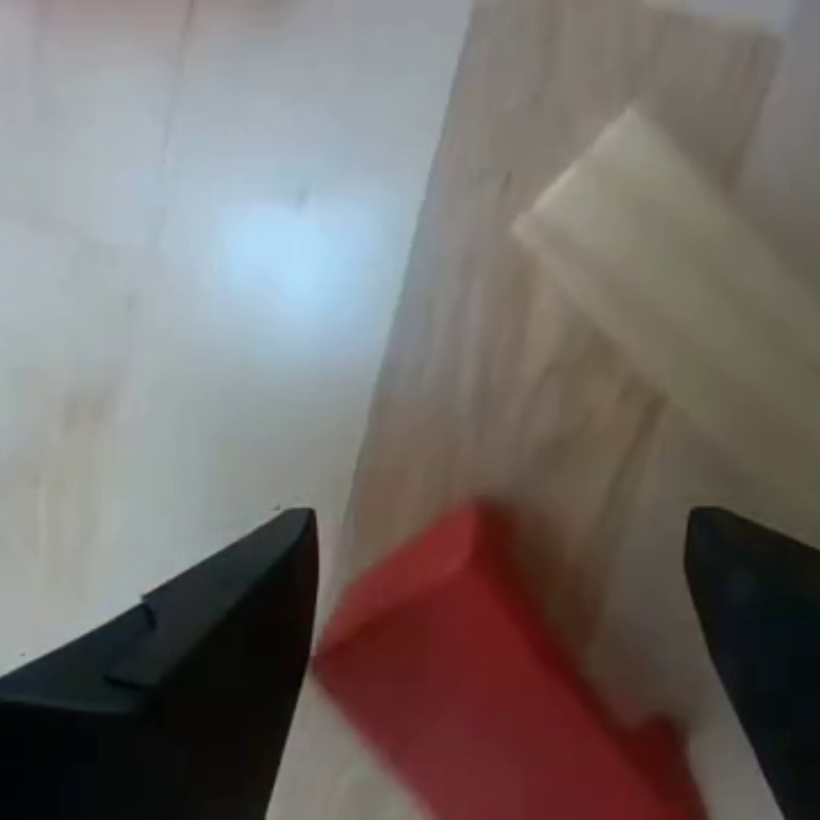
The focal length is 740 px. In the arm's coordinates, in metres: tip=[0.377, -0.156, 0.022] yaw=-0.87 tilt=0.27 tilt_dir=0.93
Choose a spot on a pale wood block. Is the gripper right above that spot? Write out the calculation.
Pale wood block: at (745, 342)
Where the gripper would land: (500, 547)
Offset right in the picture ≈ 0.034 m
Offset up in the picture ≈ 0.031 m
Picture right, in the arm's axes = (cos(yaw), sin(yaw)) = (cos(-0.87), sin(-0.87)) = (0.645, -0.764)
Picture up, in the arm's axes = (-sin(yaw), cos(yaw)) = (0.764, 0.645)
Move = offset right × picture right + offset up × picture up = 0.034 × (0.645, -0.764) + 0.031 × (0.764, 0.645) = (0.046, -0.006) m
Goal = tip + move = (0.377, -0.156) + (0.046, -0.006) = (0.423, -0.162) m
Length of the move = √(0.046² + (-0.006)²) = 0.046 m
Lined up (within 0.02 m)? 0.046 ≥ 0.02, so no
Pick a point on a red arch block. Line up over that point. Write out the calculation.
Red arch block: at (449, 670)
Where the gripper would land: (500, 547)
Offset right in the picture ≈ -0.007 m
Offset up in the picture ≈ -0.013 m
Picture right, in the arm's axes = (cos(yaw), sin(yaw)) = (cos(-0.87), sin(-0.87)) = (0.645, -0.764)
Picture up, in the arm's axes = (-sin(yaw), cos(yaw)) = (0.764, 0.645)
Move = offset right × picture right + offset up × picture up = -0.007 × (0.645, -0.764) + (-0.013) × (0.764, 0.645) = (-0.014, -0.003) m
Goal = tip + move = (0.377, -0.156) + (-0.014, -0.003) = (0.363, -0.159) m
Length of the move = √((-0.014)² + (-0.003)²) = 0.014 m
Lined up to begin with (within 0.02 m)? 0.014 < 0.02, so yes
